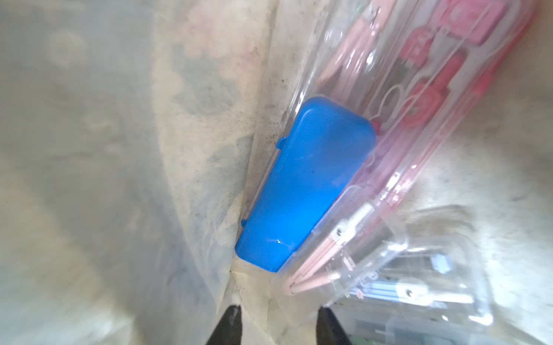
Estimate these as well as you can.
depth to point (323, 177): 154 millimeters
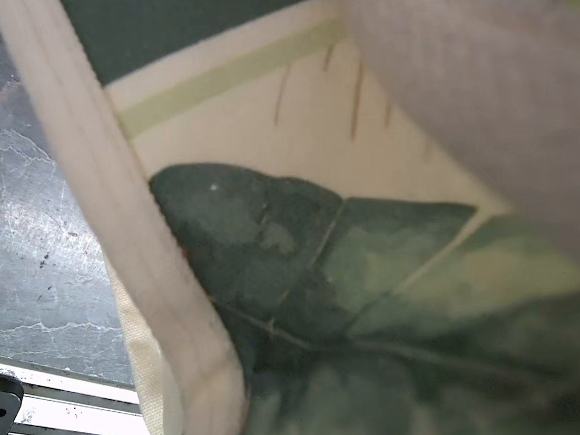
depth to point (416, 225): 60 millimeters
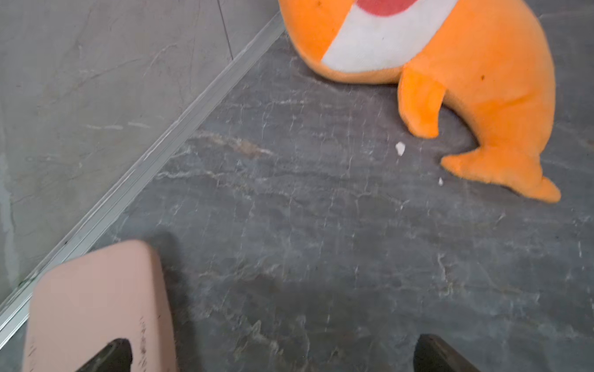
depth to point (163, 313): 150 millimeters
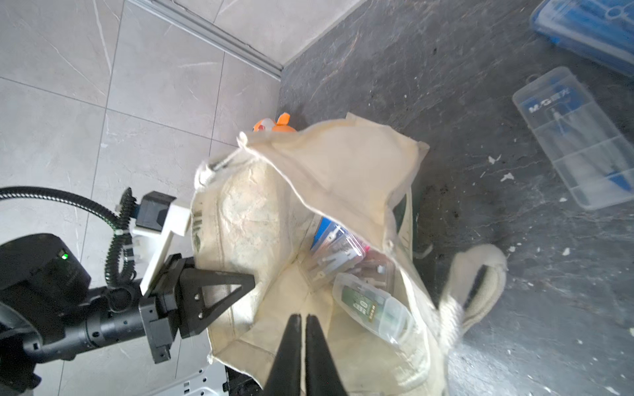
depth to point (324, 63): 562 millimeters
